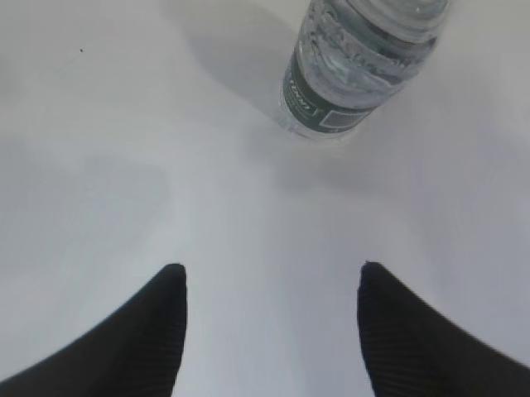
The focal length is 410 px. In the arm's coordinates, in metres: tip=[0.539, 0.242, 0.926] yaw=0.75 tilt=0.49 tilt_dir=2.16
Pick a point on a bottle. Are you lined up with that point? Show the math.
Bottle: pixel (359, 49)
Where the gripper would land: (249, 260)
Error right in the picture ~ 0.036 m
Error up in the picture ~ 0.089 m
Picture right, in the arm's axes = (cos(yaw), sin(yaw)) = (cos(0.75), sin(0.75)) = (0.732, 0.682)
Picture up, in the arm's axes = (-sin(yaw), cos(yaw)) = (-0.682, 0.732)
Move = error right * picture right + error up * picture up = 0.036 * (0.732, 0.682) + 0.089 * (-0.682, 0.732) = (-0.034, 0.090) m
Goal = tip + move = (0.539, 0.242) + (-0.034, 0.090) = (0.505, 0.332) m
Length of the move = sqrt((-0.034)**2 + 0.090**2) = 0.096 m
Lined up (within 0.02 m)? 0.096 >= 0.02, so no
